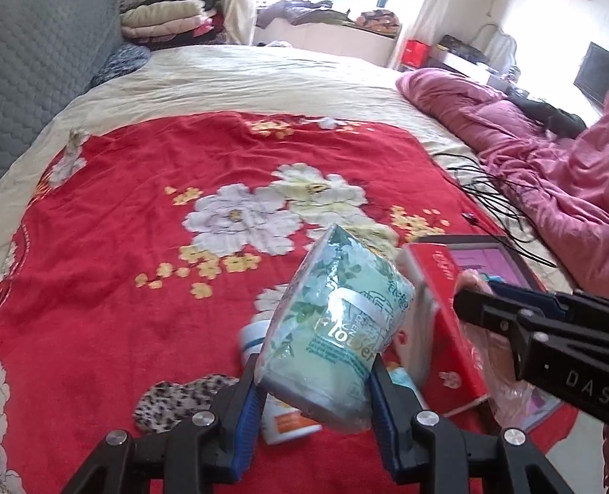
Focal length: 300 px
* **distance from camera to the red floral blanket near (125, 256):** 33.2 cm.
* **front-most of pixel (69, 326), pixel (494, 58):** Pixel (69, 326).
* **nearest pick (pixel (376, 313), the red box near (442, 285)):** Pixel (376, 313).
* **estimated depth of pixel (528, 150):** 64.9 cm.
* **distance from camera to pixel (114, 173):** 44.3 cm.
